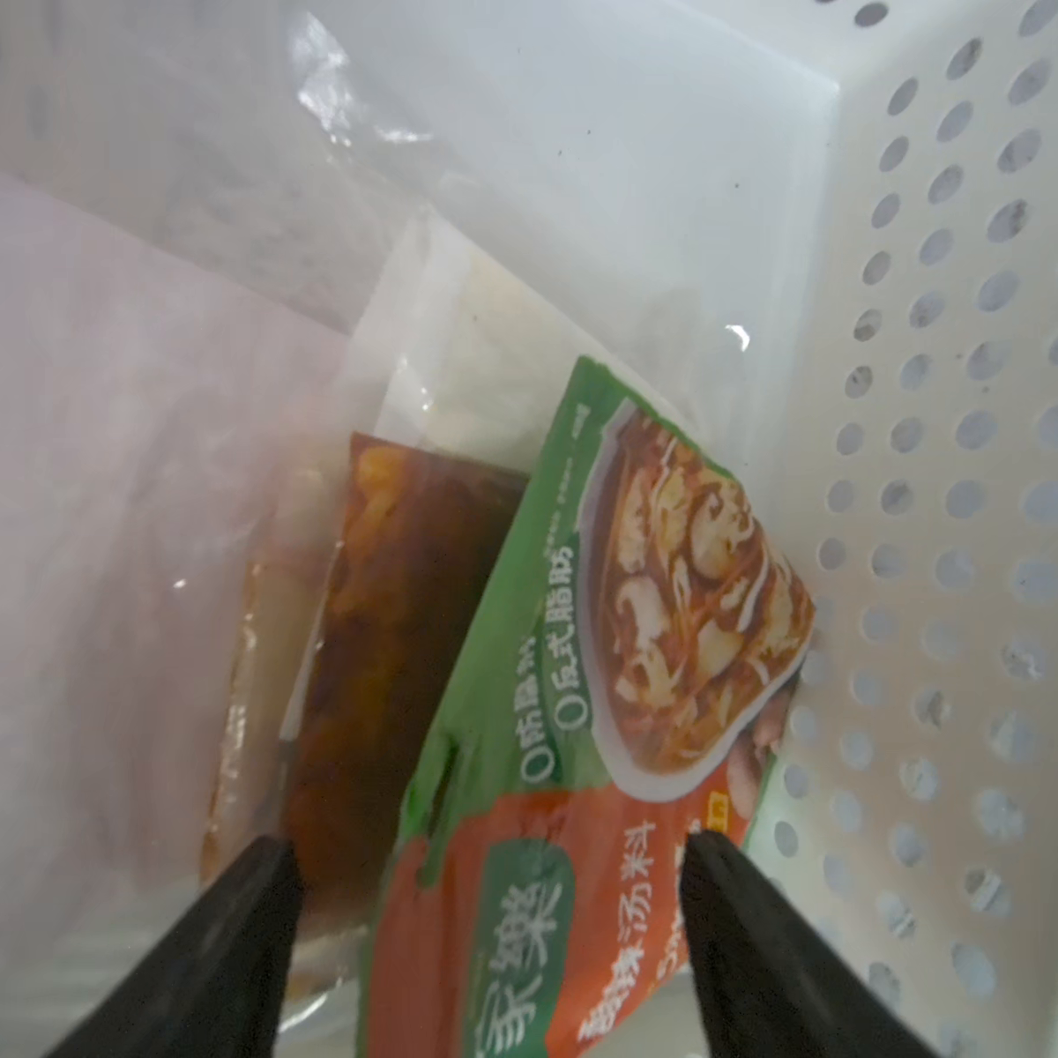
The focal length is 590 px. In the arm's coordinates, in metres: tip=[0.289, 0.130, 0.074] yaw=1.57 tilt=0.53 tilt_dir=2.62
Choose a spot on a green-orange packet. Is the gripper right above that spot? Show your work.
Green-orange packet: pixel (618, 685)
Spot straight below the gripper: (495, 864)
Error right in the image ~ 0.026 m
Error up in the image ~ 0.023 m
Image right, in the arm's axes = (cos(yaw), sin(yaw)) = (cos(1.57), sin(1.57)) = (0.001, 1.000)
Image up, in the arm's axes = (-sin(yaw), cos(yaw)) = (-1.000, 0.001)
Move = error right * image right + error up * image up = 0.026 * (0.001, 1.000) + 0.023 * (-1.000, 0.001) = (-0.023, 0.026) m
Goal = tip + move = (0.289, 0.130) + (-0.023, 0.026) = (0.266, 0.156) m
Distance to move = sqrt((-0.023)**2 + 0.026**2) = 0.035 m
Lined up (within 0.02 m)? 0.035 >= 0.02, so no
